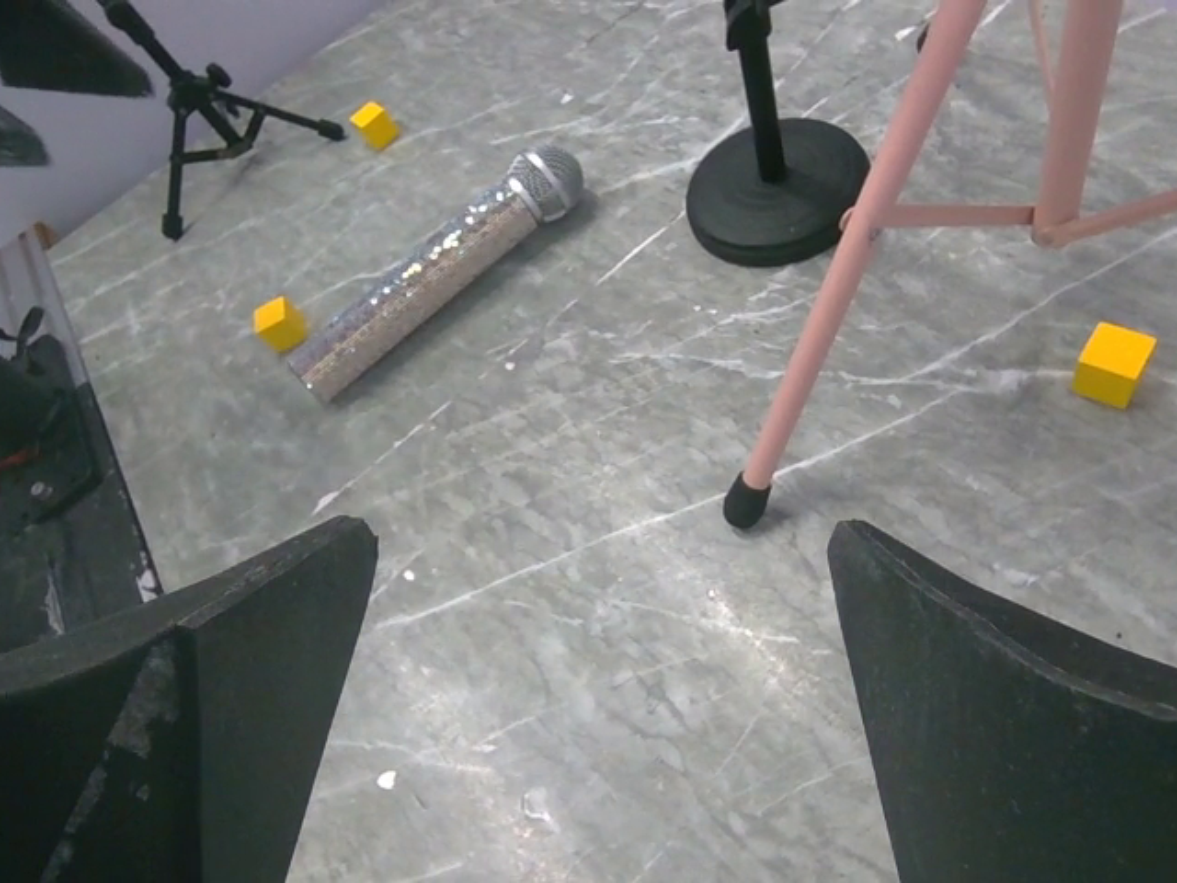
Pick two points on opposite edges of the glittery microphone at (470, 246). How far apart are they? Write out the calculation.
Real span ≈ 22.8 cm
Opposite edges: (307, 388), (572, 158)
Span in the image = sqrt((572 - 307)^2 + (388 - 158)^2) = 351 px
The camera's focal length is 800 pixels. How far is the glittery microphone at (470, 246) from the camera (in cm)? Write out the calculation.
Distance = focal length * real span / span in the image = 800 * 22.8 / 351 = 52.0 cm
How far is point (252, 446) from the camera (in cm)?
53.6
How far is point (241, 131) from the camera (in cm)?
75.5
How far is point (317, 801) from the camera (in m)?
0.392
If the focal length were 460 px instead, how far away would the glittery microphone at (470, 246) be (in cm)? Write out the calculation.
Distance = focal length * real span / span in the image = 460 * 22.8 / 351 = 29.9 cm
